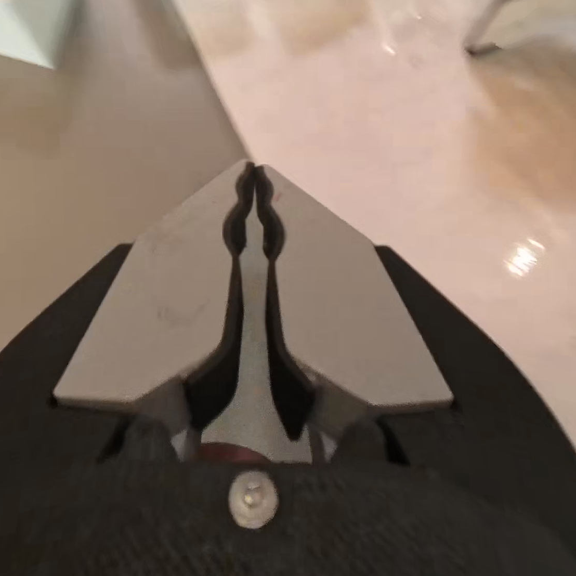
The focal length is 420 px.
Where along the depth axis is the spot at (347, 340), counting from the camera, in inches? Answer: 3.1 inches
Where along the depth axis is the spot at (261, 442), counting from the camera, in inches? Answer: 7.7 inches
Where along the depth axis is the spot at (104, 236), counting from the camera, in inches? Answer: 6.8 inches
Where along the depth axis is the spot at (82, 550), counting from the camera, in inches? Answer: 2.0 inches
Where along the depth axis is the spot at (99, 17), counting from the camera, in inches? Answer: 6.4 inches
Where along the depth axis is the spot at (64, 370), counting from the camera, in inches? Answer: 2.7 inches
